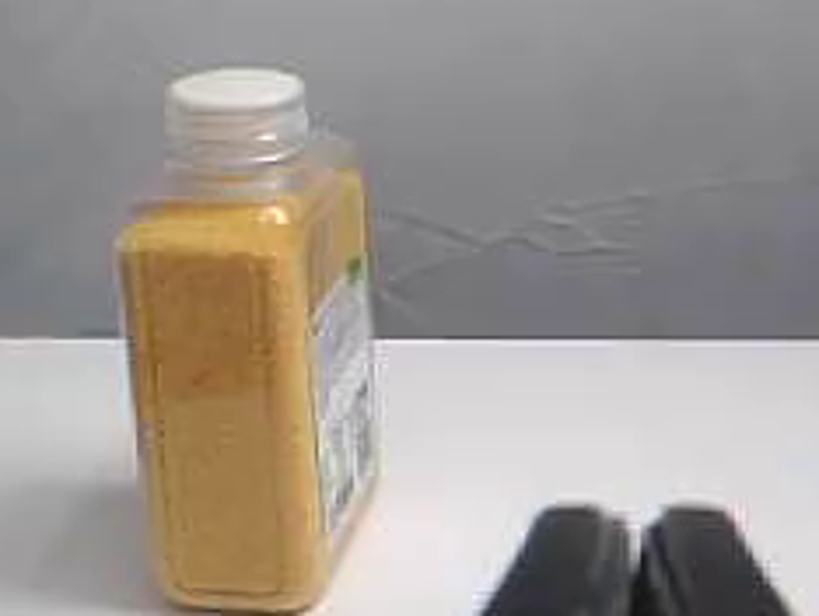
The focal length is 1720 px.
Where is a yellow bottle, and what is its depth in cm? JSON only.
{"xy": [250, 264], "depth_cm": 48.7}
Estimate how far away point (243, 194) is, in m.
0.499
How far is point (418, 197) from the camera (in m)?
0.951
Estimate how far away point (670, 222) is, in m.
0.951
